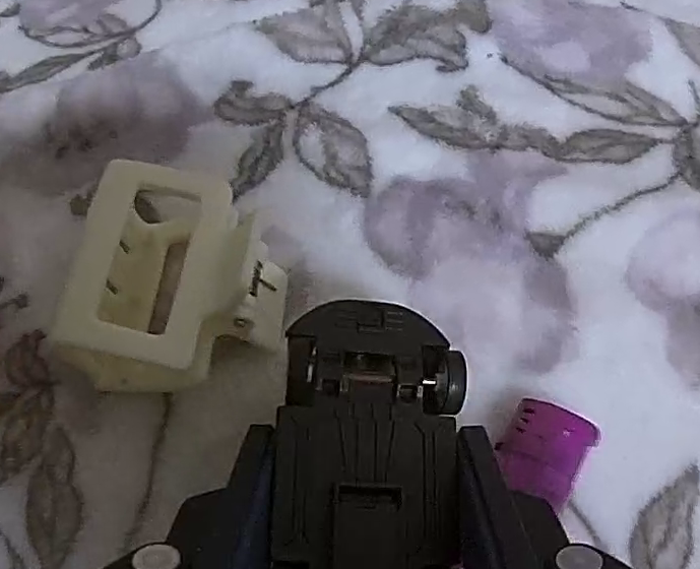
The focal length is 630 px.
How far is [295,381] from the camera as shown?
4.76 inches

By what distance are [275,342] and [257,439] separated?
0.143 ft

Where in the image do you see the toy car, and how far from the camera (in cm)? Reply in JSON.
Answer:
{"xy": [364, 508], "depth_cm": 10.3}

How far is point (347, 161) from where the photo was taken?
180 mm

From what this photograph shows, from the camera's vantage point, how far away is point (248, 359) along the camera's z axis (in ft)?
0.500

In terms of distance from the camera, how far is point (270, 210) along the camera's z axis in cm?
17.4

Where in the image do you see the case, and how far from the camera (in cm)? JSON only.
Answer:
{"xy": [542, 442], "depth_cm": 12.9}

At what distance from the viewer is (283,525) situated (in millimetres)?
101

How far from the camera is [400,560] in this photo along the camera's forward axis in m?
0.099

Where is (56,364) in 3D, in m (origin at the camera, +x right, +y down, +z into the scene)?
(-0.079, 0.022, 0.154)

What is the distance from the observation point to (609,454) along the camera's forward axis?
0.135 metres

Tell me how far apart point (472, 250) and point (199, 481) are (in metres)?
0.091

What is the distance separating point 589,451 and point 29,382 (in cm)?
14.4

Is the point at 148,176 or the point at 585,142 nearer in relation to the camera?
the point at 148,176

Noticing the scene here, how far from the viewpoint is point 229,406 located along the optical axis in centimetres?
14.7

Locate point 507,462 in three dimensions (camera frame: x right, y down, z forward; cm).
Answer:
(3.4, 3.8, 12.8)

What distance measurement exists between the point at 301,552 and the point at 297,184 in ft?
0.355

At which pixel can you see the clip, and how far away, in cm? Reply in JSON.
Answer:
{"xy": [150, 295], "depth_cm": 13.9}

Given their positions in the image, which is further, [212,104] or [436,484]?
[212,104]
